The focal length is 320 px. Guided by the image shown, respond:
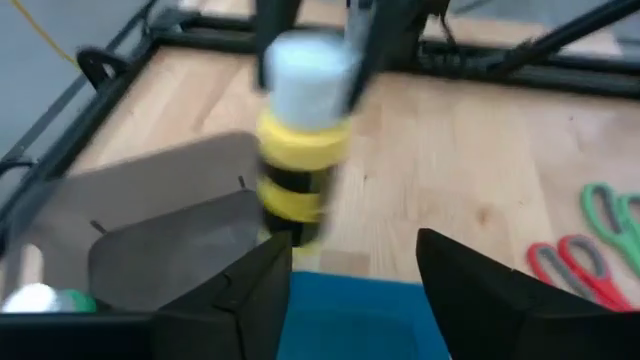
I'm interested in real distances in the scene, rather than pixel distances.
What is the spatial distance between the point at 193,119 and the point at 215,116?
28 mm

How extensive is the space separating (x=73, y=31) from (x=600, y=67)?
2.598 m

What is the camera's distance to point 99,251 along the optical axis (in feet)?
1.018

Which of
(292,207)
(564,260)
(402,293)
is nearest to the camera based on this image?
(292,207)

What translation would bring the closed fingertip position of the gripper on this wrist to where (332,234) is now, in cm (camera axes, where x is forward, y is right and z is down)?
(21.9, 0.0, 3.2)

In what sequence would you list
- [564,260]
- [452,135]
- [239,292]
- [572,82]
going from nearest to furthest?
[239,292] → [564,260] → [452,135] → [572,82]

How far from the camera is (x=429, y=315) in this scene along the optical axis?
0.914ft

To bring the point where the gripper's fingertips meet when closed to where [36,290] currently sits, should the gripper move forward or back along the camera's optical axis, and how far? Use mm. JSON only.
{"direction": "forward", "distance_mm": 81}

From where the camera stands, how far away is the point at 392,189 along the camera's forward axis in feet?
1.181

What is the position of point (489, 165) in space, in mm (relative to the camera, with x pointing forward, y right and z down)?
(380, 197, -22)

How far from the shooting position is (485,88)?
0.456 metres

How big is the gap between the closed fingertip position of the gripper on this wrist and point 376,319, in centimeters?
20.3

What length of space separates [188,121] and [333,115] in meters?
0.355

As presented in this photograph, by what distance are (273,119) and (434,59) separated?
1.387 ft

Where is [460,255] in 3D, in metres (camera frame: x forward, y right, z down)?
(0.083, 0.035, 0.018)

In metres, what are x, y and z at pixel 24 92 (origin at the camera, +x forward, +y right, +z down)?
(1.664, -1.547, -0.474)

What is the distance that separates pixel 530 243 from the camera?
326 mm

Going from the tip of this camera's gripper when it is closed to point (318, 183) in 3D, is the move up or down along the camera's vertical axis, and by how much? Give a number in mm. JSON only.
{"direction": "up", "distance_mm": 19}

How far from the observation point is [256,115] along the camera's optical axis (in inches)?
16.48

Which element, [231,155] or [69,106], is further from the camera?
[69,106]

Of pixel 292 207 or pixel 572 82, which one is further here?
pixel 572 82

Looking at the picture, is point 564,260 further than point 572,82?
No

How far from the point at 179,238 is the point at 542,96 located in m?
0.500

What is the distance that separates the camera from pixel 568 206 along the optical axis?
13.82 inches

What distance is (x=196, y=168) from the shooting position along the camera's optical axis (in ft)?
0.998

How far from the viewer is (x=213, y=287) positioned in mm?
67

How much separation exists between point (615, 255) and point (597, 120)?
202 millimetres
